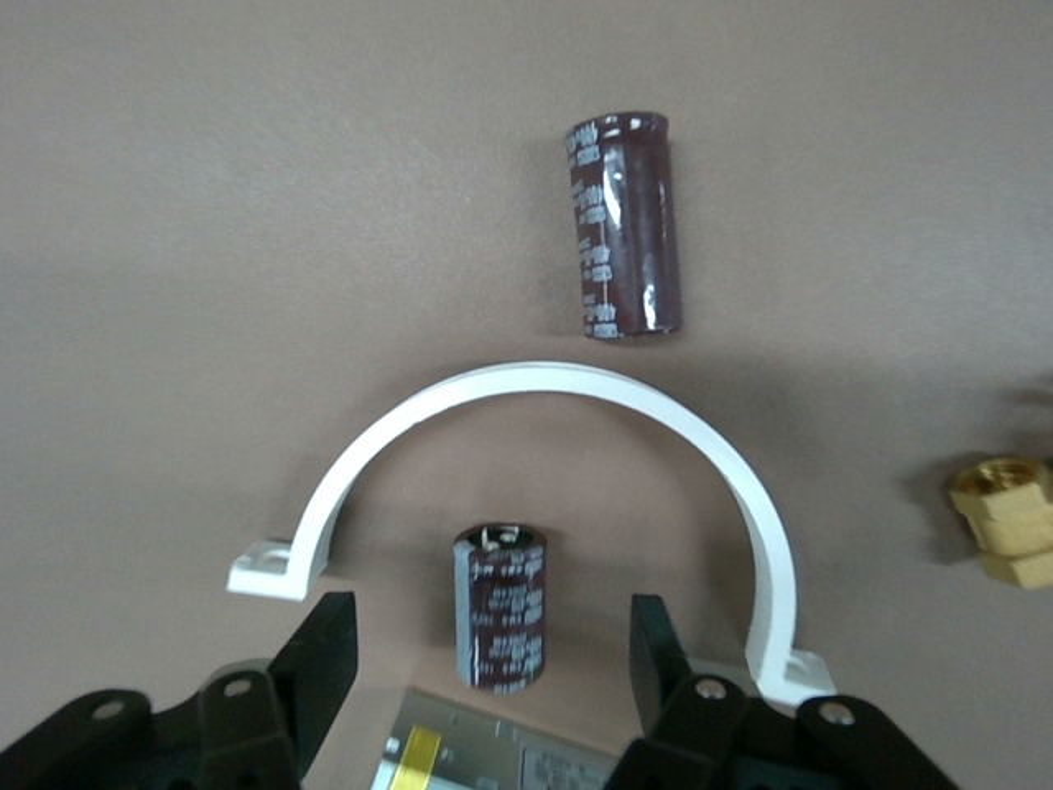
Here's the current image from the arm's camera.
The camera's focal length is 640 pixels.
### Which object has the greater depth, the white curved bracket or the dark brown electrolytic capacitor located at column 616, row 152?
white curved bracket

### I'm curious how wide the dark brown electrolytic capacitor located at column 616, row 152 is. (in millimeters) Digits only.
27

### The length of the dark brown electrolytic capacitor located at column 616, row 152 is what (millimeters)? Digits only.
61

